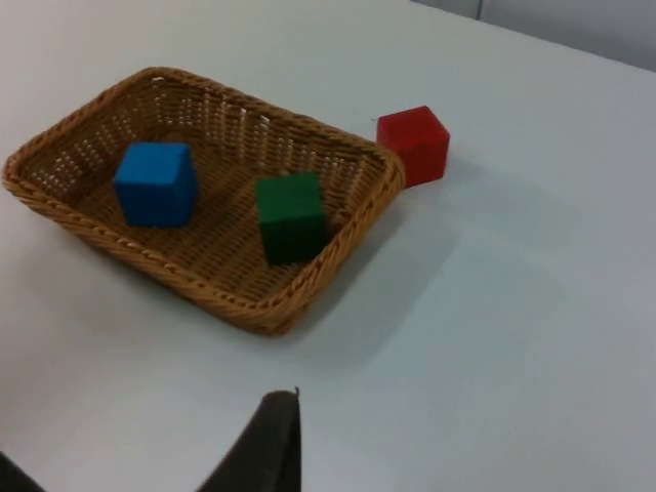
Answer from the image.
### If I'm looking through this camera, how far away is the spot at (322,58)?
72.0 centimetres

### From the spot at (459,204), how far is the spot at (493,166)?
6.3 centimetres

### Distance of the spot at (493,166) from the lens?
58.9 centimetres

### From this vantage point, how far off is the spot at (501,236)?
53.0 centimetres

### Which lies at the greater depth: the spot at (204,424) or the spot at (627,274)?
the spot at (627,274)

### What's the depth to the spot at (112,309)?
49.2 centimetres

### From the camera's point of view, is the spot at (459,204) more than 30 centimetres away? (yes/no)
yes

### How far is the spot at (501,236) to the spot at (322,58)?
32.4 centimetres

